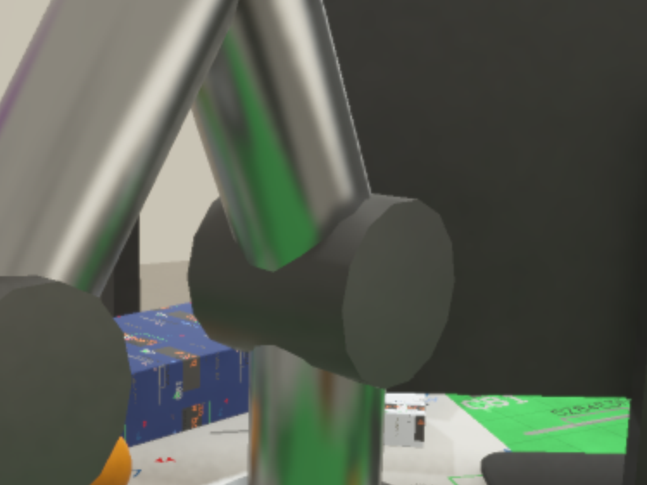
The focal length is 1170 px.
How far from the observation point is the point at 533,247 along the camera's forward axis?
2.546 ft

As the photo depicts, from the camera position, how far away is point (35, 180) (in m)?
0.498

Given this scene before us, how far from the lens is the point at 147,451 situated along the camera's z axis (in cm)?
88.9

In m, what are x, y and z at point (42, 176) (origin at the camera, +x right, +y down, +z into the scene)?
(-0.121, -0.028, 0.499)

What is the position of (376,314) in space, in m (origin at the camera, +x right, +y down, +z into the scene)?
(0.029, 0.039, 0.634)

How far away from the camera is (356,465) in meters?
0.670

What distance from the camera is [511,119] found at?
76.0 centimetres

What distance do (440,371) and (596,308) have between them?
0.356ft

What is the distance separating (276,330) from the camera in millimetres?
645

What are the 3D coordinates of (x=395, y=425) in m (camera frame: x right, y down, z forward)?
(0.056, 0.143, 0.918)

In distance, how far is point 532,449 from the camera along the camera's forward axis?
93.3cm

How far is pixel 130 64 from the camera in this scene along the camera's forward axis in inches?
20.20

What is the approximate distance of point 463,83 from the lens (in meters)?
0.755
